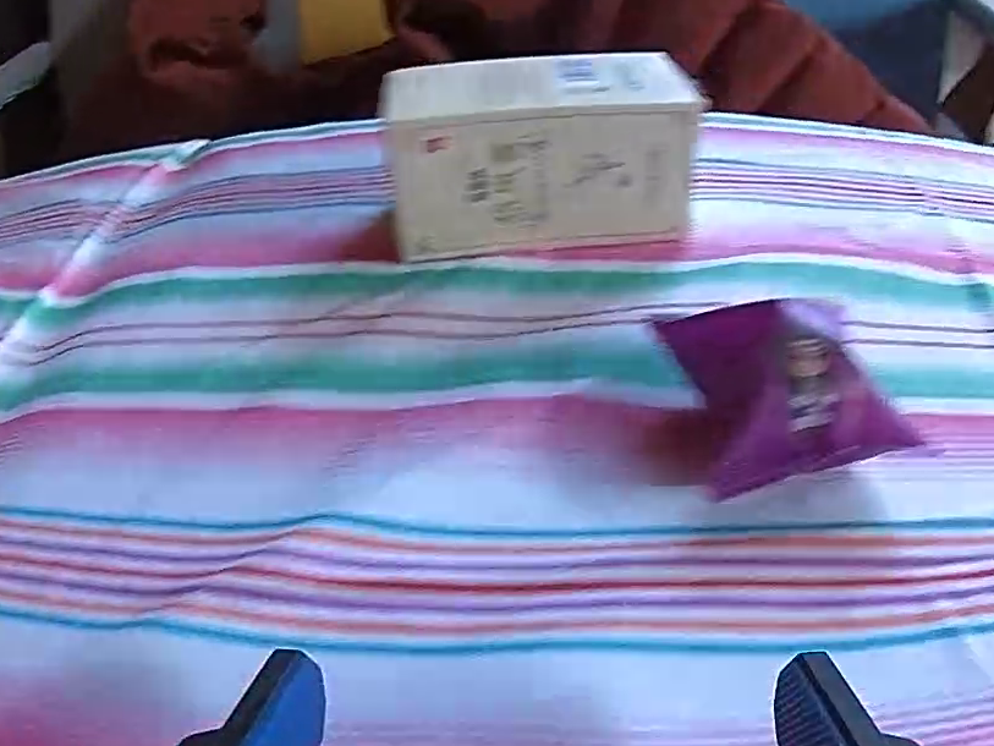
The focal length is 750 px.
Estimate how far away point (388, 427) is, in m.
0.19
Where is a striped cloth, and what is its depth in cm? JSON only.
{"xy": [554, 583], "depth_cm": 15.7}
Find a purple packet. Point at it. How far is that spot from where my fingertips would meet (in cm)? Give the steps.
Where the fingertips would meet: at (554, 665), depth ≈ 12.9 cm
Purple packet: at (792, 400), depth ≈ 15.8 cm
Forward = object depth - fingertip depth = 15.8 - 12.9 = 2.9 cm
Right of the fingertips ≈ 5.2 cm
Down from the fingertips ≈ -4.9 cm
Straight-line distance = √(forward² + right² + down²) = √(2.9² + 5.2² + (-4.9)²) = 7.7 cm
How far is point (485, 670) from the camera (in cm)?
14.3
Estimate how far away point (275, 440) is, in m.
0.18
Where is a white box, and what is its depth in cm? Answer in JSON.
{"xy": [548, 174], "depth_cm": 22.0}
